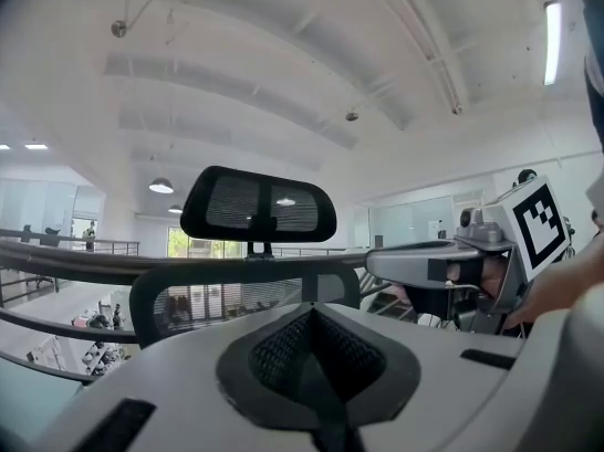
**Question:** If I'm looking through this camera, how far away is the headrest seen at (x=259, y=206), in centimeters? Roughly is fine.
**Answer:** 39 centimeters

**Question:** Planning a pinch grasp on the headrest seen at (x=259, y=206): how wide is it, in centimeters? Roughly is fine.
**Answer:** 17 centimeters

